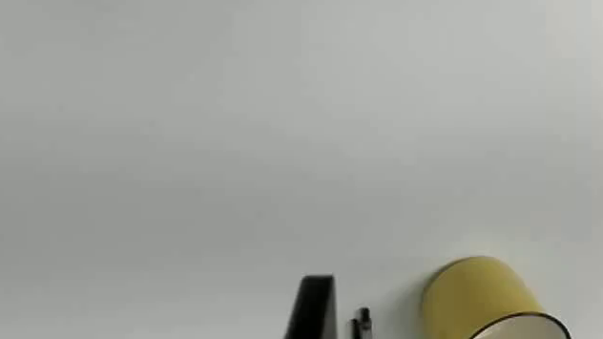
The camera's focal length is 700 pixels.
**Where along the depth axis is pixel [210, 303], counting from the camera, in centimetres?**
roughly 51.3 centimetres

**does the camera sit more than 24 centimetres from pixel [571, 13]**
yes

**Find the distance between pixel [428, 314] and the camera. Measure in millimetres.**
roughly 528 millimetres

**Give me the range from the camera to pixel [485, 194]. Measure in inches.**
roughly 20.1 inches

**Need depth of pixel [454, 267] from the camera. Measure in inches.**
roughly 20.9 inches

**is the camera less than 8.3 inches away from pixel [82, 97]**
no

